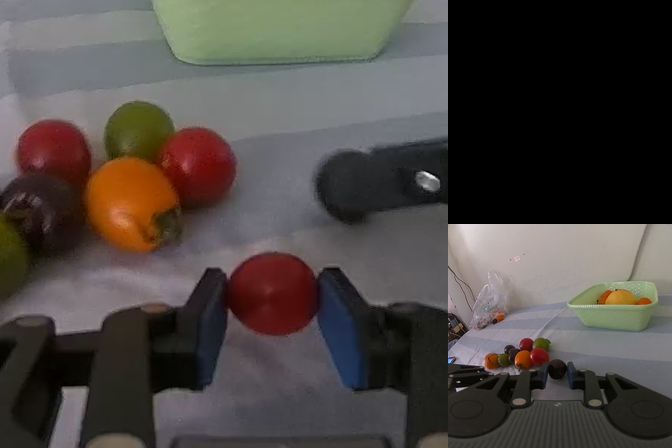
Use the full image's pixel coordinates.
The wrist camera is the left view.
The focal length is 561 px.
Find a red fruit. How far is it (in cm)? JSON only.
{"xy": [270, 294], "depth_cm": 13.7}
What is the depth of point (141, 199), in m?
0.178
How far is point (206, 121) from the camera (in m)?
0.266
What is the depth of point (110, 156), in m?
0.221
